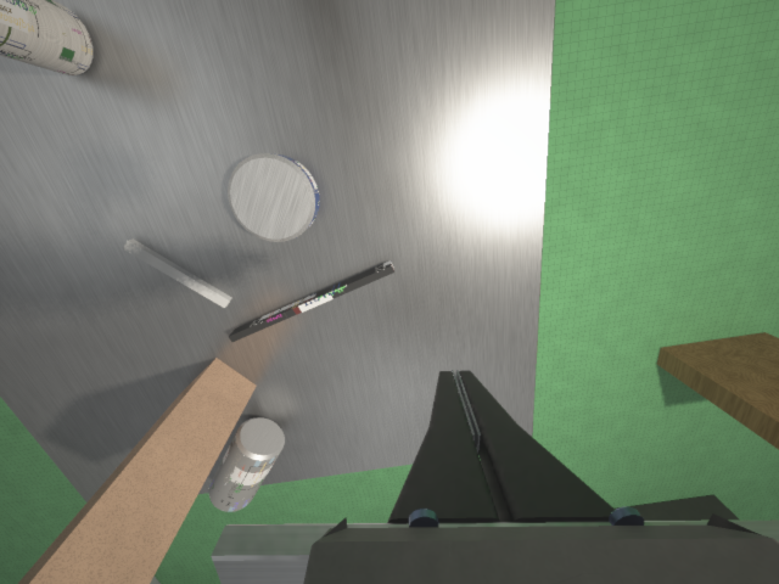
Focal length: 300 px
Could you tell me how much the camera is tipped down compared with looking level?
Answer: 67 deg
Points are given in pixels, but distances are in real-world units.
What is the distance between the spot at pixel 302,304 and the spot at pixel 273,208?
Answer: 4.5 in
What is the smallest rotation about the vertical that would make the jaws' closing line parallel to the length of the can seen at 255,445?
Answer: 59 deg
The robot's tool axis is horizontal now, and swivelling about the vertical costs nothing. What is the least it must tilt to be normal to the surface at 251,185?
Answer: 90 deg
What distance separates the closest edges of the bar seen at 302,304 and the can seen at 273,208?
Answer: 2.9 in
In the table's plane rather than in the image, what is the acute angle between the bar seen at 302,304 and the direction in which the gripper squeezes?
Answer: 23 deg
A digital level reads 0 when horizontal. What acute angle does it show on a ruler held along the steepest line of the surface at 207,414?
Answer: 90 deg
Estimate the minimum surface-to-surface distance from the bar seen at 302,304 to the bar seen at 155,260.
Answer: 1.2 in
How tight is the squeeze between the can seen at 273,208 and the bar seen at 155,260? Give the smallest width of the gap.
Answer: 3.8 in
